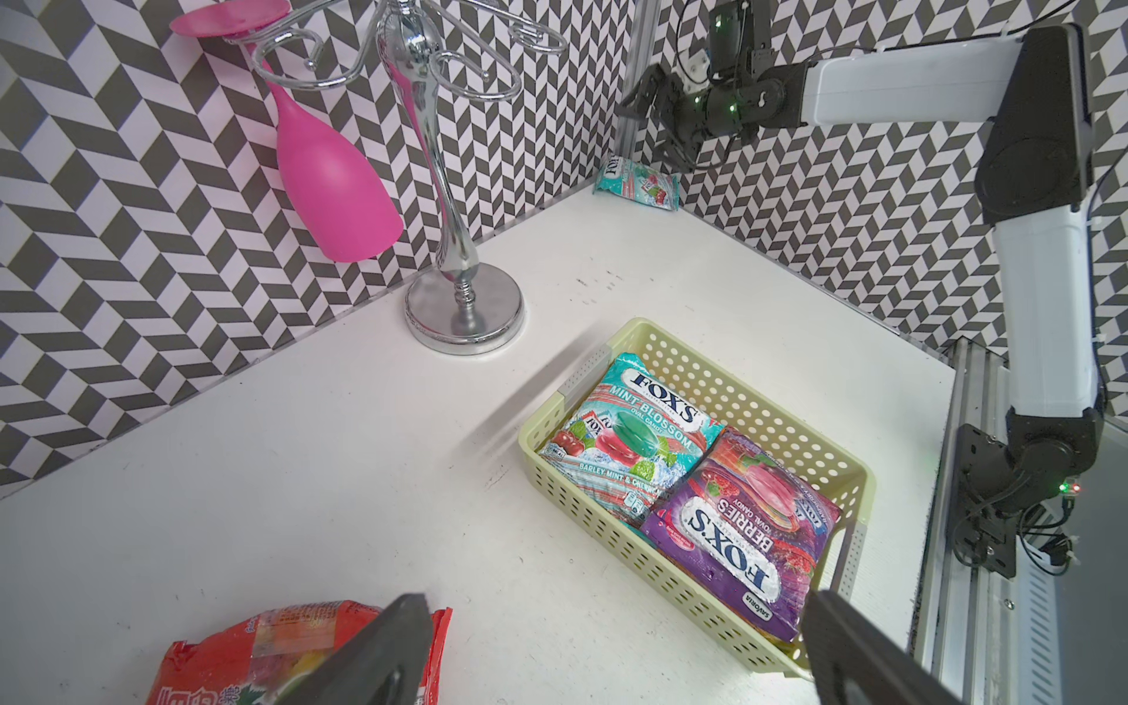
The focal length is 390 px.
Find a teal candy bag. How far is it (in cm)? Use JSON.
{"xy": [636, 182], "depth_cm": 70.9}
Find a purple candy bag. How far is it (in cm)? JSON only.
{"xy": [746, 524], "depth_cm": 34.3}
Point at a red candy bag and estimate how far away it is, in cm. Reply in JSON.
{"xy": [248, 664], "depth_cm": 25.5}
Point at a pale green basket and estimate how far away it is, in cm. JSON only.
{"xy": [812, 456], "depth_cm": 41.7}
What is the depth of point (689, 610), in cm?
34.8
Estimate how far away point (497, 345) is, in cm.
49.5
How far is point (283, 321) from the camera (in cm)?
44.6
